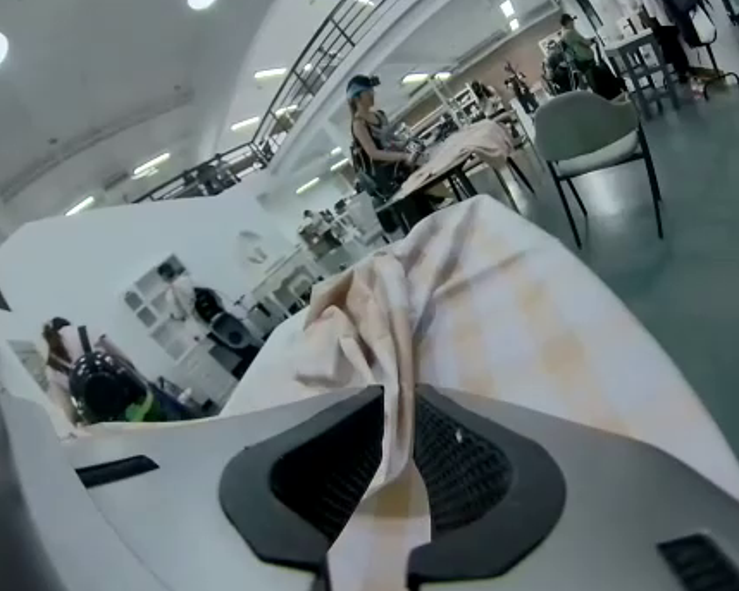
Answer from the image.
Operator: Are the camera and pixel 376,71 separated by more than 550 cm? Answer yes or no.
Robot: No
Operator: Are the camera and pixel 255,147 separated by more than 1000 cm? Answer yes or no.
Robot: No
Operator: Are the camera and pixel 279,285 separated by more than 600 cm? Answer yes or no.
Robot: No
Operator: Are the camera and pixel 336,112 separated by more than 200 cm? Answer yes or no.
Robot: Yes
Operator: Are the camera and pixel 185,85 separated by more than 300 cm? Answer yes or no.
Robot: Yes
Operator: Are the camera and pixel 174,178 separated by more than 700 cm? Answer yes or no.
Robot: No
